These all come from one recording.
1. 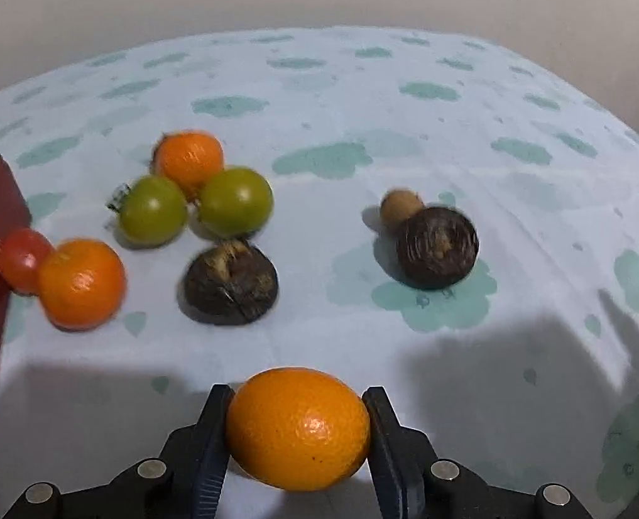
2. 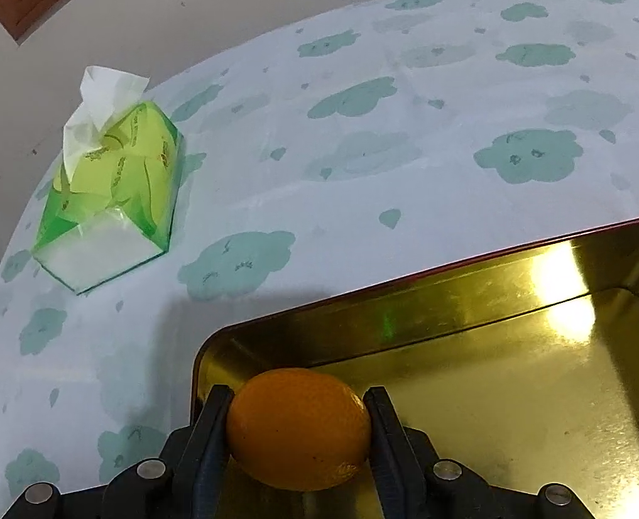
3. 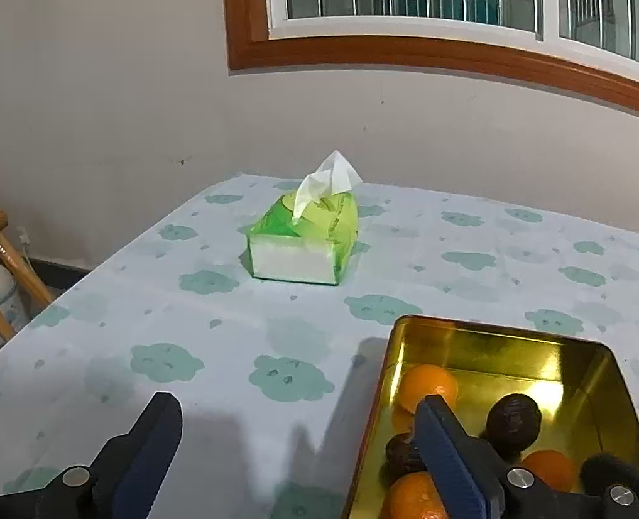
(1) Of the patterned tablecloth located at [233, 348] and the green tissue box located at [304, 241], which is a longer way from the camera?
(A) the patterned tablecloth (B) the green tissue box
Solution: B
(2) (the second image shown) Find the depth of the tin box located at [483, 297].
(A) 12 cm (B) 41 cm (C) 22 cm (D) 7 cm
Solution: A
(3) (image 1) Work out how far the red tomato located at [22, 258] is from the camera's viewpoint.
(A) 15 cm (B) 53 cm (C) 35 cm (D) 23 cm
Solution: A
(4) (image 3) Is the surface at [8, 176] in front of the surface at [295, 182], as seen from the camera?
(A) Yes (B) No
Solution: B
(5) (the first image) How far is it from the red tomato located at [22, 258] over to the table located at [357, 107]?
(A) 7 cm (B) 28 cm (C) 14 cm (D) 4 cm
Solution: B
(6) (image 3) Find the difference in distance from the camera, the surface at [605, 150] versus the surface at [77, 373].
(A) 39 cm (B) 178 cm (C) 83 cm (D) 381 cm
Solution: A
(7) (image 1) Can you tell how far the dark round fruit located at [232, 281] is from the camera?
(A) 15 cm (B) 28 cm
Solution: A
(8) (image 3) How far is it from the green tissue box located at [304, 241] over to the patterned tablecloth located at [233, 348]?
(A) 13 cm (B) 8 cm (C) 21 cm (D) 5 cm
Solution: A
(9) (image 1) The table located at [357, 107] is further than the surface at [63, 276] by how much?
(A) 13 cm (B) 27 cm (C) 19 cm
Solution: C
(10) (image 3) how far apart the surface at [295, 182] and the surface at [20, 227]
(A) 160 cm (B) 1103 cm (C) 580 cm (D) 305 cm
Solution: A
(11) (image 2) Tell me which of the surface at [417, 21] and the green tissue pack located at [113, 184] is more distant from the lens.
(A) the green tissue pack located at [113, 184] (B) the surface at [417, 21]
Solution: B
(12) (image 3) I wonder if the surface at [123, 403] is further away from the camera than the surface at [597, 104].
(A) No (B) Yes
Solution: A
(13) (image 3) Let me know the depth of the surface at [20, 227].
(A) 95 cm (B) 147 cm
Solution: B
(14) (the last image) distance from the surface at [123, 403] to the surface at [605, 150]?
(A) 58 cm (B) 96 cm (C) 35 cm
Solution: B
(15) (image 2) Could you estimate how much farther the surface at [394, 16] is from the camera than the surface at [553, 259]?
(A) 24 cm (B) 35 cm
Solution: A
